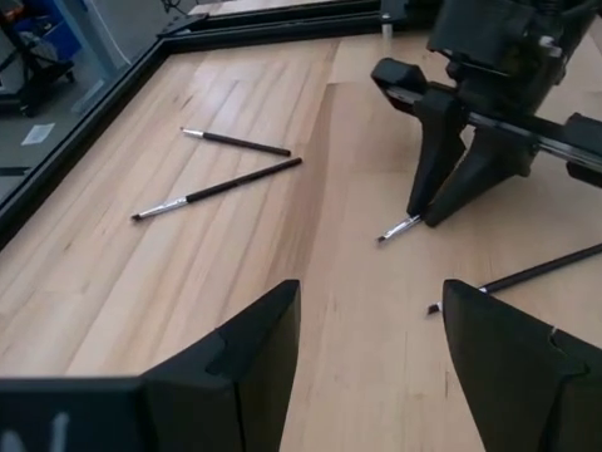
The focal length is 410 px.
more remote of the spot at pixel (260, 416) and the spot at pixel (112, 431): the spot at pixel (260, 416)
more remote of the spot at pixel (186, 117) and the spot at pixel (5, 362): the spot at pixel (186, 117)
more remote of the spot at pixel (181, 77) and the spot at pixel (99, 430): the spot at pixel (181, 77)
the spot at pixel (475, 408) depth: 0.084 meters
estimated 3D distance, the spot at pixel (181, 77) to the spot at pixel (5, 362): 0.372 meters
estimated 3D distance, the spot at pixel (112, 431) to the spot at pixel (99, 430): 0.001 meters
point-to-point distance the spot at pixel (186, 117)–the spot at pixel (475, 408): 0.432 meters
